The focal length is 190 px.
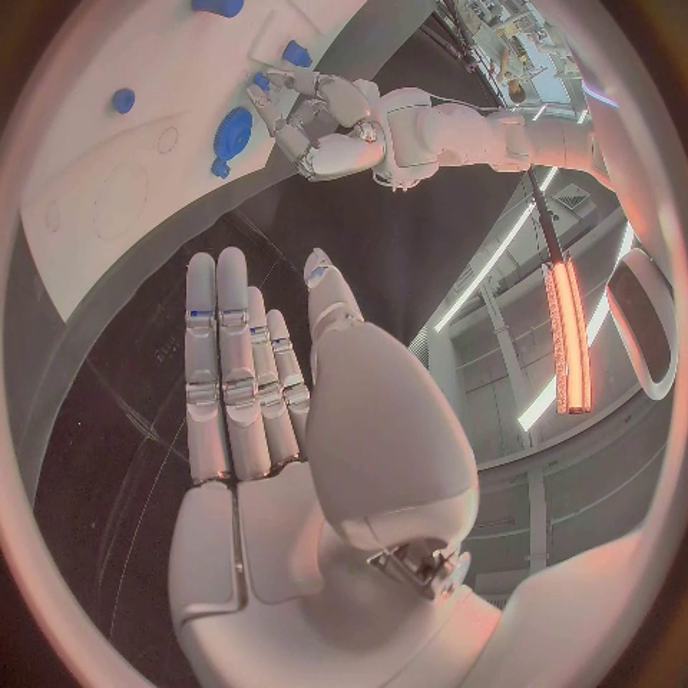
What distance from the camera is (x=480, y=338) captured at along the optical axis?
7.927ft

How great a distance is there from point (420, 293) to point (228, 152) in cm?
114.1

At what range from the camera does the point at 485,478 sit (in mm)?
1168

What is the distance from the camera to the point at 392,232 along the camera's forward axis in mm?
912

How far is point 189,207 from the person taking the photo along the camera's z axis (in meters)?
0.202

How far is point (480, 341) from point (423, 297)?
202.6cm

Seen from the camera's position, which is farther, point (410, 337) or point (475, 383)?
point (475, 383)

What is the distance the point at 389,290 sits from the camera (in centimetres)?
108.8

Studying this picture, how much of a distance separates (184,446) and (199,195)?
2.503ft

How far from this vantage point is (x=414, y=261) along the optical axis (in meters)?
1.008

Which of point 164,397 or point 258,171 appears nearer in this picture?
point 258,171

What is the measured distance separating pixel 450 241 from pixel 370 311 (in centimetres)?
59.4

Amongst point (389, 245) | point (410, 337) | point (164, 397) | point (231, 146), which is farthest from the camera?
point (410, 337)

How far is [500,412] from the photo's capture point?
5.833 ft

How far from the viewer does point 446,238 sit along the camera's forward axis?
94.8cm

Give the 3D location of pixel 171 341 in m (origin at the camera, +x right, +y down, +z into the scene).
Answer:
(-0.630, -0.006, 0.578)

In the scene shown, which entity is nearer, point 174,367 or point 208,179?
point 208,179

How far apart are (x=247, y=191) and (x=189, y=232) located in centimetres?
16.6

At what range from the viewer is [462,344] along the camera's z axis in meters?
2.664

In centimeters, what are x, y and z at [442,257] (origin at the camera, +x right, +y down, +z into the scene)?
(61.7, -40.8, 100.5)

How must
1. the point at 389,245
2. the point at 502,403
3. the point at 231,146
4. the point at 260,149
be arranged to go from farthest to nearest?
1. the point at 502,403
2. the point at 389,245
3. the point at 260,149
4. the point at 231,146

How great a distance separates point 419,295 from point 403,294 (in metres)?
0.111

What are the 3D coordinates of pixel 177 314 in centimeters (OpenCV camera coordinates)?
(-62.1, -9.0, 59.8)
